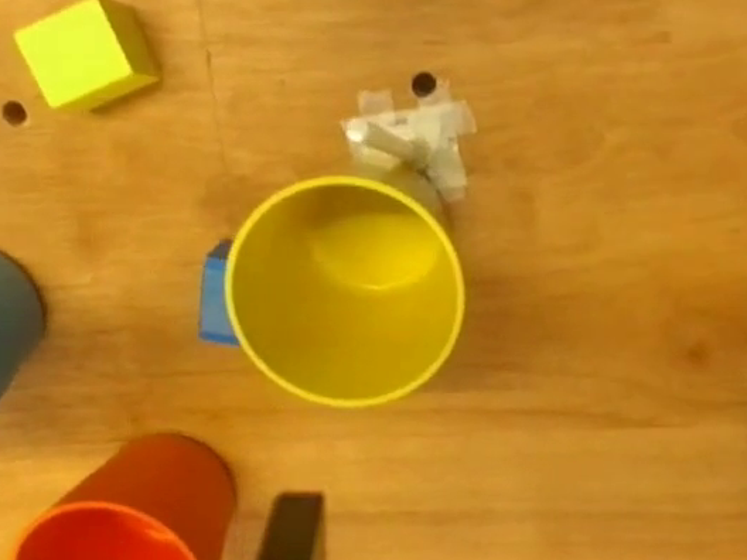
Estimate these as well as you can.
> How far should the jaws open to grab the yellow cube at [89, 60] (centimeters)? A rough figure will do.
4 centimeters
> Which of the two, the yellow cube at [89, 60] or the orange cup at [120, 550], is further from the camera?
the orange cup
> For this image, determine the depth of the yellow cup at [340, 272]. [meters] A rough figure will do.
0.41 meters
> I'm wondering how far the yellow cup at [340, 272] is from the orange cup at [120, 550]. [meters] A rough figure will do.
0.16 meters
